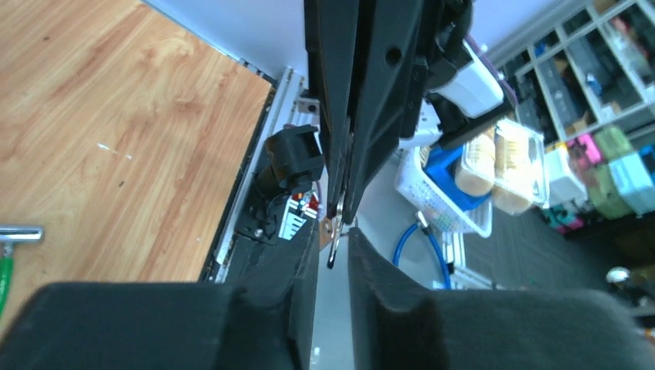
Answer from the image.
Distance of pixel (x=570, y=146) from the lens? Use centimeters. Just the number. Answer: 360.2
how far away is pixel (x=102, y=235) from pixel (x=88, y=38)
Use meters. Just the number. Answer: 0.306
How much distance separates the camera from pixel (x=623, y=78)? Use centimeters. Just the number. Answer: 382.3
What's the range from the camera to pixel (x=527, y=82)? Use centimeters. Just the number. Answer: 459.6
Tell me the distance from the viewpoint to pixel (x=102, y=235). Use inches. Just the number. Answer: 15.7
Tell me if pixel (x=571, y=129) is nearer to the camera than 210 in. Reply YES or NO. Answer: YES
